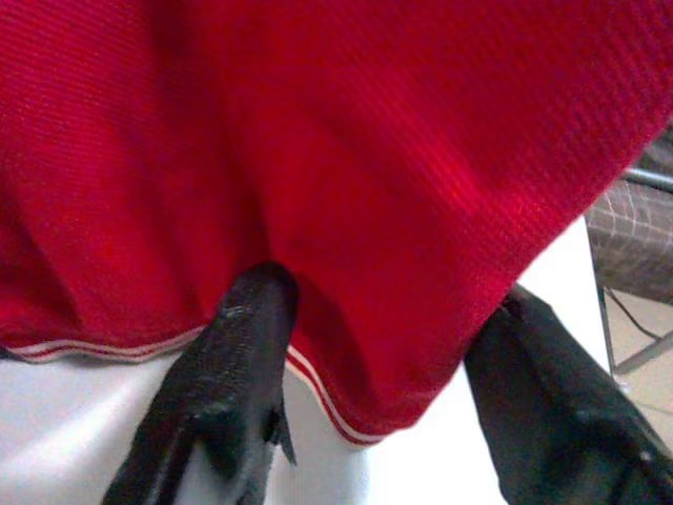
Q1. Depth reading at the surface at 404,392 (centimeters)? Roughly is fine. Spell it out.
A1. nine centimetres

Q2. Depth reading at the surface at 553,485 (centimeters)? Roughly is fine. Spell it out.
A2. six centimetres

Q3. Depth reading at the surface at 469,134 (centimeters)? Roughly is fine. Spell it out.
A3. six centimetres

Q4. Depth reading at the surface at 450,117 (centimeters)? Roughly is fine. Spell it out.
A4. six centimetres

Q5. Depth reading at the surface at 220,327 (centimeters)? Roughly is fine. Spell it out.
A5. seven centimetres

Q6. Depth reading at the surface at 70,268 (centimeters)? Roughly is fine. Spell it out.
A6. nine centimetres

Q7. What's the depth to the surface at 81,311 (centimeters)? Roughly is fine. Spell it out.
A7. eleven centimetres

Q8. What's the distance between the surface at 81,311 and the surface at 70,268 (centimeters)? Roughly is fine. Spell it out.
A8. two centimetres

